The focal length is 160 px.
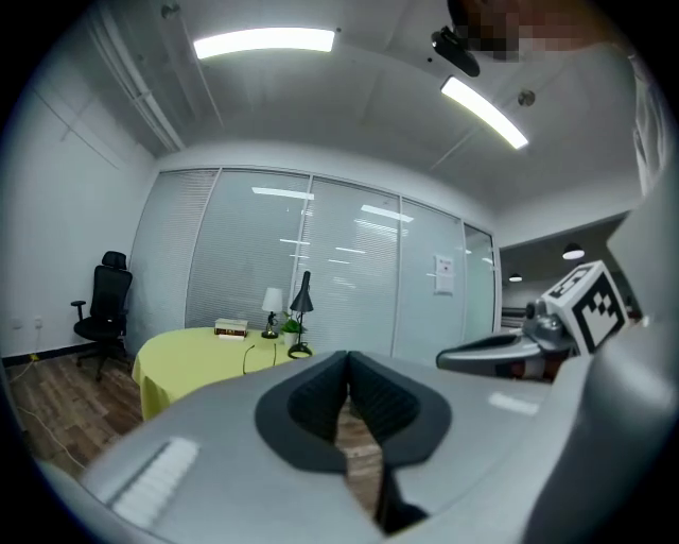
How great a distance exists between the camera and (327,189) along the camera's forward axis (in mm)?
1722

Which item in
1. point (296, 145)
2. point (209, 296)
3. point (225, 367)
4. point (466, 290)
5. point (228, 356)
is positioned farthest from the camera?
point (466, 290)

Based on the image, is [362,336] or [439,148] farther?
[439,148]

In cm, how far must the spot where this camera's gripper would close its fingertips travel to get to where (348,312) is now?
151.3

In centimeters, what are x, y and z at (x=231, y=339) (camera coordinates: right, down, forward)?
(-73.5, 45.6, 88.6)

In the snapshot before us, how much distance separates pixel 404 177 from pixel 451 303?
184.3 centimetres

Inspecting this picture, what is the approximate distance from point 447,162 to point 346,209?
2369 mm

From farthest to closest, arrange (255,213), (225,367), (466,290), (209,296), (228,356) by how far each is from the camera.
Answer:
(466,290) > (255,213) > (209,296) > (228,356) > (225,367)

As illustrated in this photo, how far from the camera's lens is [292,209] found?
63.11 inches

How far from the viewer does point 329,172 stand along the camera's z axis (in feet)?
5.742

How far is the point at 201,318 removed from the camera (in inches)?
49.23

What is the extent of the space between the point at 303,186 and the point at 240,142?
45.87 inches

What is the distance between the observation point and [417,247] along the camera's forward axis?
186.9 cm

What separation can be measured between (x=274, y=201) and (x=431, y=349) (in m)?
2.531

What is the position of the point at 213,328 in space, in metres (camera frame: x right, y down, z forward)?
(-1.017, 0.459, 1.019)

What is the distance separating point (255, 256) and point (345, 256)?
912 millimetres

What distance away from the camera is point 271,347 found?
90.9cm

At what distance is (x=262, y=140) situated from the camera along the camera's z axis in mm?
1618

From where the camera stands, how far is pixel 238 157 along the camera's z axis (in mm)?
1527

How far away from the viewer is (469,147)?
1.900m

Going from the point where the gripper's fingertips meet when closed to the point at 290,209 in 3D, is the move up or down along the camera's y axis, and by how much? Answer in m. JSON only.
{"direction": "up", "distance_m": 0.703}

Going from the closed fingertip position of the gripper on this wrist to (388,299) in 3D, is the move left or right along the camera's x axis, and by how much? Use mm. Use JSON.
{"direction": "right", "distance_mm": 491}

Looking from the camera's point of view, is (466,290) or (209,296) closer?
(209,296)

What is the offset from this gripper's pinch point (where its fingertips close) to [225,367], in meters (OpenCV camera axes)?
(-0.530, 0.375, 0.442)

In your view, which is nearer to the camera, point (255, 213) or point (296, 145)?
point (255, 213)

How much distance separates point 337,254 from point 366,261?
0.318 meters

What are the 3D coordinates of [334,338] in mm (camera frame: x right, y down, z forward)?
(-82, 670, 1509)
